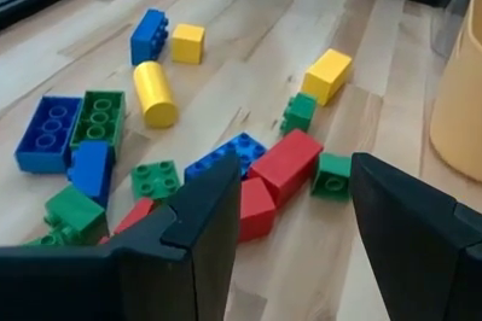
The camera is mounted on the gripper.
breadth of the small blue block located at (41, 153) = 0.031 meters
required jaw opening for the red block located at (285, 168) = 0.037 meters
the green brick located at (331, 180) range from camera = 0.304 meters
